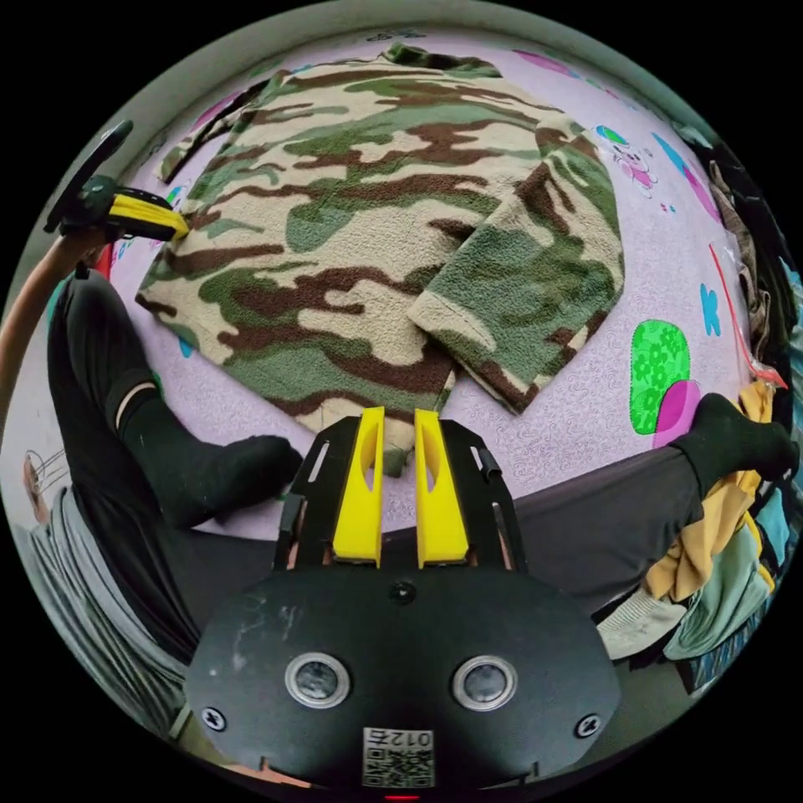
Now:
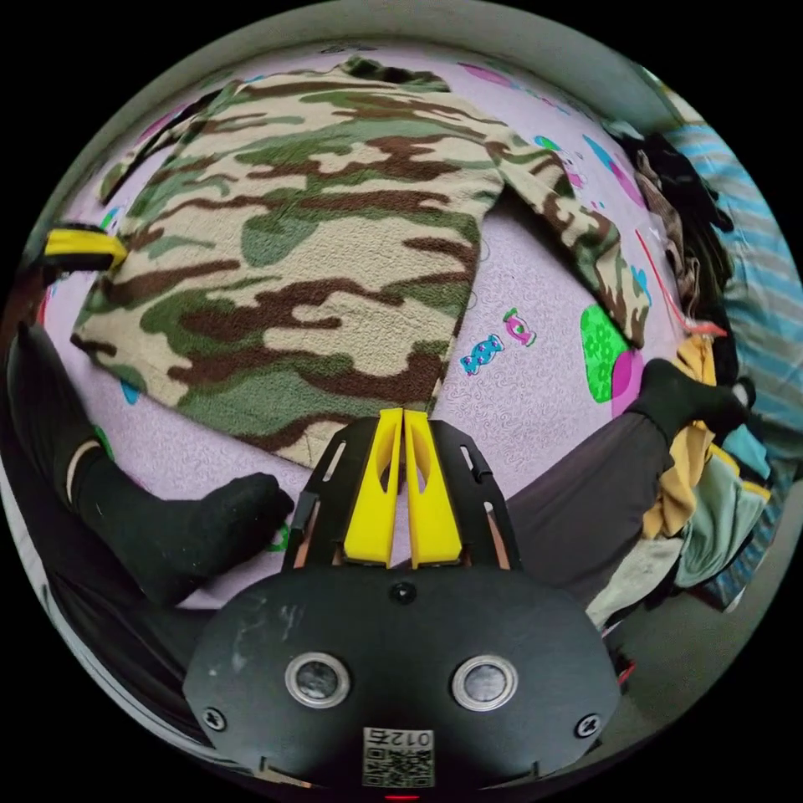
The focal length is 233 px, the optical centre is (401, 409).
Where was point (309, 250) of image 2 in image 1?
[343, 238]
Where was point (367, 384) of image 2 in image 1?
[382, 371]
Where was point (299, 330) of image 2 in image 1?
[328, 313]
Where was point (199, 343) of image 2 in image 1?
[245, 315]
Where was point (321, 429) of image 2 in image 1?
[336, 404]
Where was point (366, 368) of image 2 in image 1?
[383, 355]
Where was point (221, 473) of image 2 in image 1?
[250, 424]
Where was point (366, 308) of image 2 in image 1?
[389, 297]
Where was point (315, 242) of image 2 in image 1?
[350, 231]
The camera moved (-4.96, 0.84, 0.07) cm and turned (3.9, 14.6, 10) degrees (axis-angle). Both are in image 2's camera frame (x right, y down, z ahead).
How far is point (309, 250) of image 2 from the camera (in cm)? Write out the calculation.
Same point in image 1: (343, 238)
Lens distortion: too large to triangulate
Estimated depth ≈ 19.0 cm
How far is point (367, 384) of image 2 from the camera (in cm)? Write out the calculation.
Same point in image 1: (382, 371)
Lens distortion: small
Corrected for the turn = (382, 371) rotated by (-3.9, -14.6, -10) degrees = (315, 395)
Parallax in x = 315 - 367 = -52 px
Pixels from centre = 315 - 401 = -86 px
Depth = (focal length × move right - pixels from centre × move ahead) / parallax = (233 × (-4.96) - (-86) × 0.07) / (-52) = (-1155.68 - (-6.02)) / (-52) = -1149.66 / (-52) = 22.1 cm
